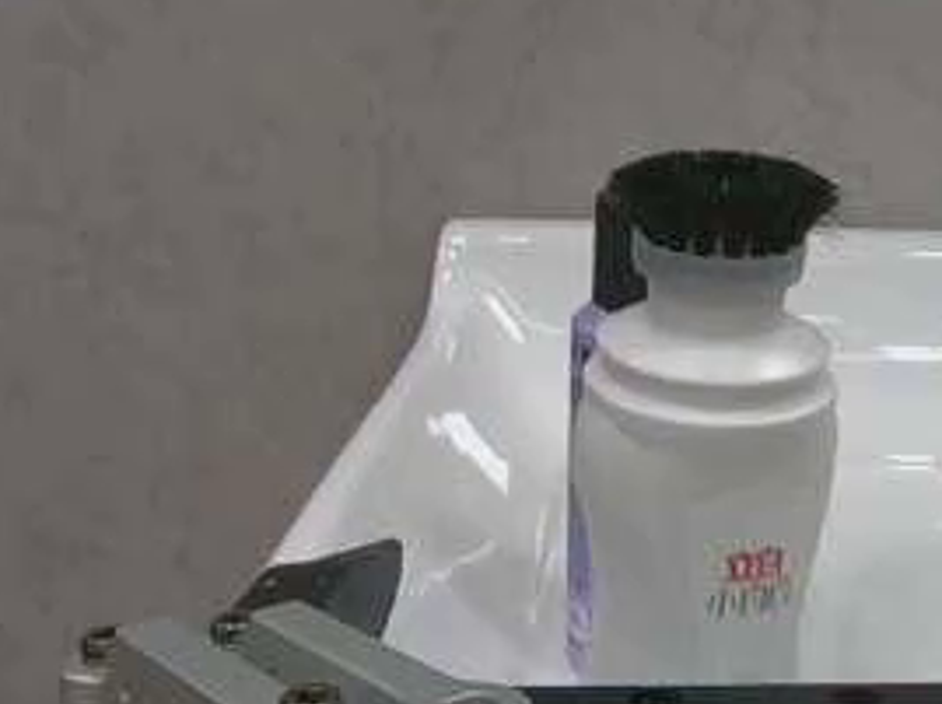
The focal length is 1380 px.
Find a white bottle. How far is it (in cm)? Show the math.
Position in the image: (709, 474)
Edge pixels: (576, 454), (827, 477)
Span in the image = √((827 - 576)² + (477 - 454)²) = 252 px
Actual span ≈ 4.0 cm
Distance from the camera = focal length · actual span / span in the image = 1380 · 4.0 / 252 = 21.9 cm
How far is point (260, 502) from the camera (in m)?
0.581
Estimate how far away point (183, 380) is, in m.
0.569
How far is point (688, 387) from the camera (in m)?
0.207
